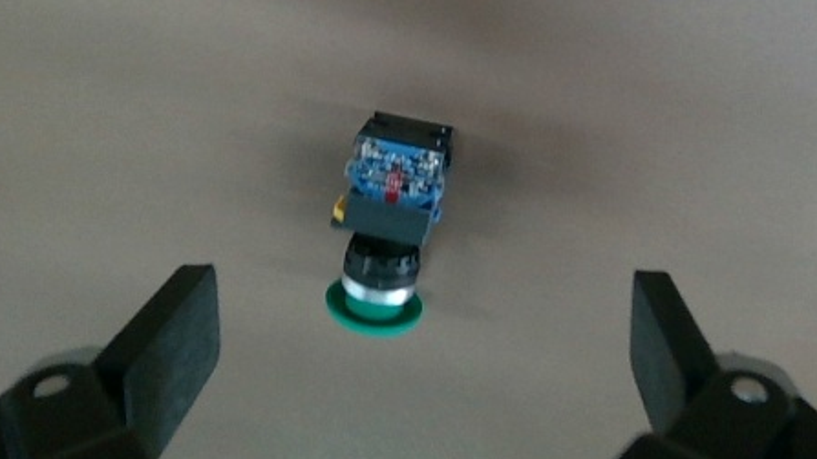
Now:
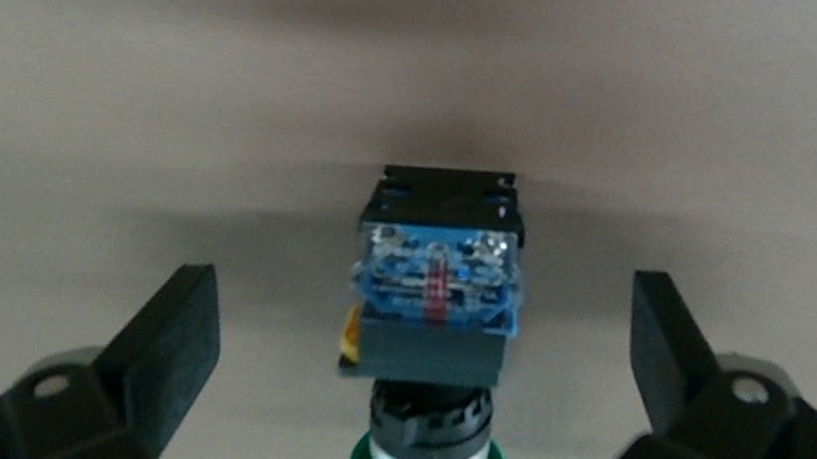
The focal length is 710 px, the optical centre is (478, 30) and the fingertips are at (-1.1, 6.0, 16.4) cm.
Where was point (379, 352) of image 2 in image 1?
[356, 216]
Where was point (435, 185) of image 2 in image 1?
[403, 124]
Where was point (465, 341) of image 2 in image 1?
[406, 215]
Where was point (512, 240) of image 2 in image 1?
[441, 159]
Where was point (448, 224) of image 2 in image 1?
[407, 143]
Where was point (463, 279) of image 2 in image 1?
[410, 177]
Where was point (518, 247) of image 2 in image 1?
[445, 165]
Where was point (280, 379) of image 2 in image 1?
[289, 240]
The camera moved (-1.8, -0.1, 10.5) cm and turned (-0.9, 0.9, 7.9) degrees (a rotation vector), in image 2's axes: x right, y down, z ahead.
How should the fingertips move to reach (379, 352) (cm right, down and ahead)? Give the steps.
Same point in image 1: (356, 216)
Lens distortion: small
With the camera's turn undone = (356, 216) rotated by (0.9, -0.9, -7.9) degrees = (371, 220)
Shift in y = 220 − 352 = -132 px
Pixels from centre = 220 − 30 = 190 px
Depth = (focal length × move down − pixels from centre × move ahead) ÷ shift = (710 × (-0.1) − 190 × 10.5) ÷ (-132) = (-71 − 1995) ÷ (-132) = -2066 ÷ (-132) = 15.7 cm
Right of the camera = (x − centre x) × depth ÷ focal length = (379 − 478) × 15.7 ÷ 710 = -2.2 cm
Down from the camera = (y − centre y) × depth ÷ focal length = (352 − 30) × 15.7 ÷ 710 = 7.1 cm
From the fingertips = (right, down, depth) − fingertips = (-2.2, 7.1, 15.7) − (-1.1, 6.0, 16.4) = (-1.1, 1.1, -0.7) cm
Between the fingers? maybe
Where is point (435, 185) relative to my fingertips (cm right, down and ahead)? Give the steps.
Same point in image 1: (403, 124)
Lens distortion: small
With the camera's turn undone = (403, 124) rotated by (0.9, -0.9, -7.9) degrees = (405, 123)
Shift in y = 123 − 185 = -62 px
Pixels from centre = 123 − 30 = 93 px
Depth = (focal length × move down − pixels from centre × move ahead) ÷ shift = (710 × (-0.1) − 93 × 10.5) ÷ (-62) = (-71 − 976.5) ÷ (-62) = -1047.5 ÷ (-62) = 16.9 cm
Right of the camera = (x − centre x) × depth ÷ focal length = (435 − 478) × 16.9 ÷ 710 = -1.0 cm
Down from the camera = (y − centre y) × depth ÷ focal length = (185 − 30) × 16.9 ÷ 710 = 3.7 cm
From the fingertips = (right, down, depth) − fingertips = (-1.0, 3.7, 16.9) − (-1.1, 6.0, 16.4) = (0.1, -2.3, 0.5) cm
Between the fingers? no
